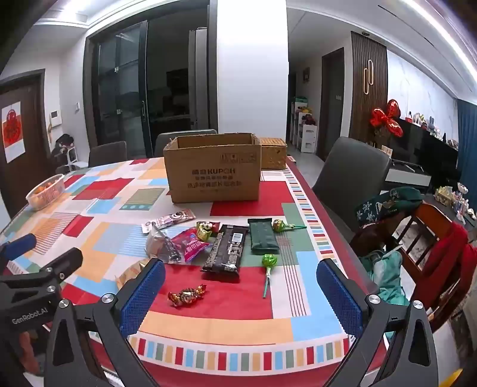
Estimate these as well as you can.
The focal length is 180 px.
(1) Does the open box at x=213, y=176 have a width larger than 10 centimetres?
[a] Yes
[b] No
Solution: [a]
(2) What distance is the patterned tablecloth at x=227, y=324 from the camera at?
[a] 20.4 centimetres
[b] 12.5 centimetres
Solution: [a]
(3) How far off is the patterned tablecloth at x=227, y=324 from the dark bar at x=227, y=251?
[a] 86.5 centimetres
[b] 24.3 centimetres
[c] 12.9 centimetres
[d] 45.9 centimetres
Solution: [c]
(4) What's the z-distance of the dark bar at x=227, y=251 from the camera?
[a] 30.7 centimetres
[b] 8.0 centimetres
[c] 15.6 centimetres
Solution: [a]
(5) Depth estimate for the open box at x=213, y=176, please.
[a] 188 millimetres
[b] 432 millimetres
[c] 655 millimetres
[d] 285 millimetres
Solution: [b]
